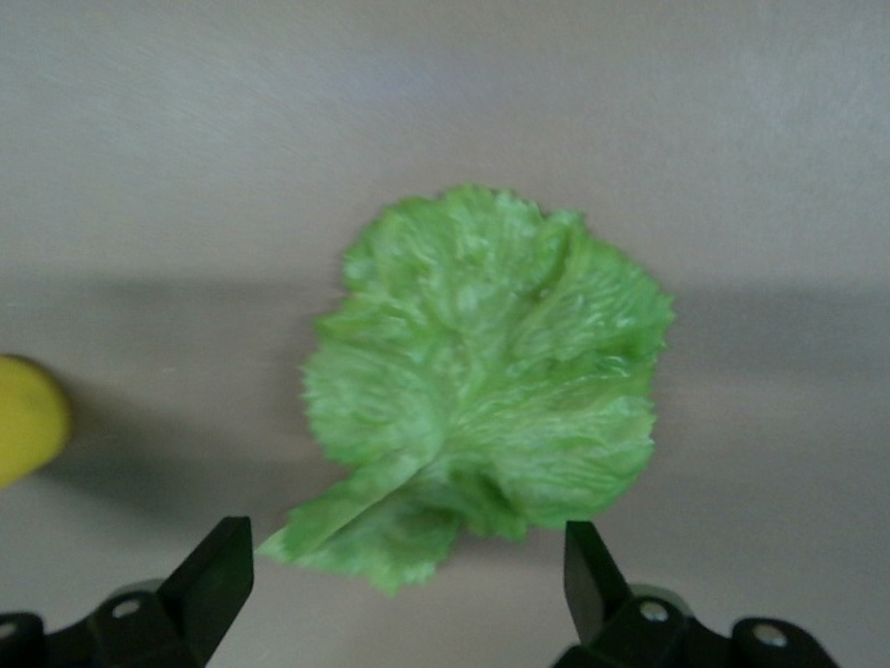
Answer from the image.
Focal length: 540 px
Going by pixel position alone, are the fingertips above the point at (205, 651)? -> yes
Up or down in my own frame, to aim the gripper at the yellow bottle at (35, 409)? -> up
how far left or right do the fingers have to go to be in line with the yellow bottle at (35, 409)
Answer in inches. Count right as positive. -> -5.4
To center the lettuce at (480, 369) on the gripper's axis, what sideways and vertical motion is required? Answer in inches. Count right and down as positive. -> [+0.9, -1.8]
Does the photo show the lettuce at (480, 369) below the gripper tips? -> no
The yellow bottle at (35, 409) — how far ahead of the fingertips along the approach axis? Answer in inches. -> 1.2
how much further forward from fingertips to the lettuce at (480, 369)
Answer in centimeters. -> 2.2
